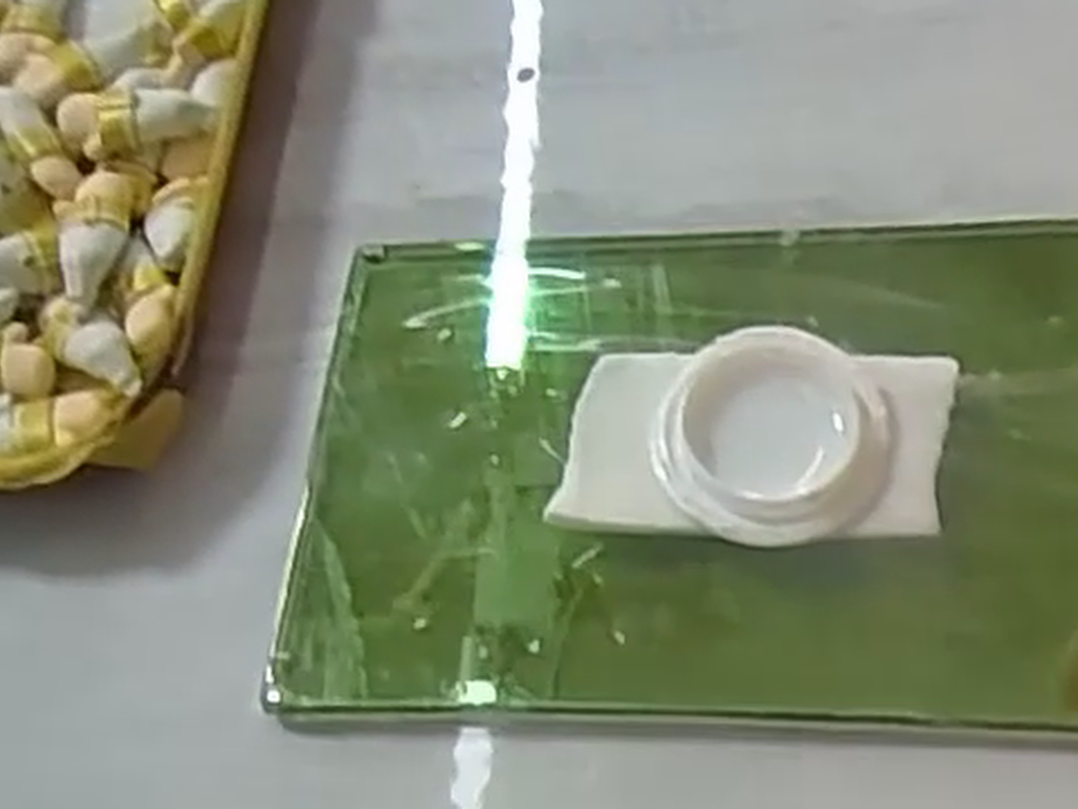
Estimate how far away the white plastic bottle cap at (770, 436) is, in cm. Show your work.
Edge pixels: (649, 440), (892, 440)
True size ≈ 3.0 cm
Size in pixels = 892 - 649 = 243 px
Focal length ≈ 1350 px
Distance = focal length * true size / size in pixels = 1350 * 3.0 / 243 = 16.7 cm
